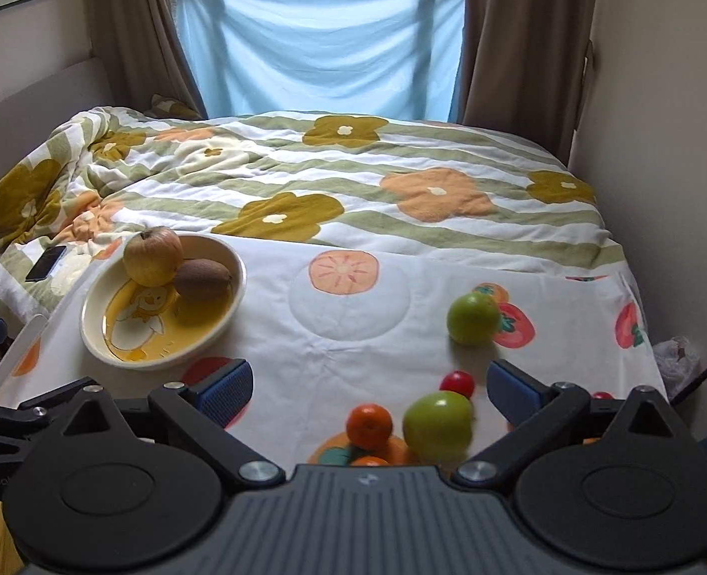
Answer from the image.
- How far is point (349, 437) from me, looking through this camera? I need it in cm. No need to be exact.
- approximately 27 centimeters
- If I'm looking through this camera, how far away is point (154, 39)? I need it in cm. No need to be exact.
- approximately 124 centimeters
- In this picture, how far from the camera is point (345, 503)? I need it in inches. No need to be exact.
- approximately 2 inches
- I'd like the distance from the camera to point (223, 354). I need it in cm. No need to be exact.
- approximately 34 centimeters
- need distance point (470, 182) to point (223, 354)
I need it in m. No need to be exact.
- approximately 0.83 meters
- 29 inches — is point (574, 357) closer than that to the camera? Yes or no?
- yes
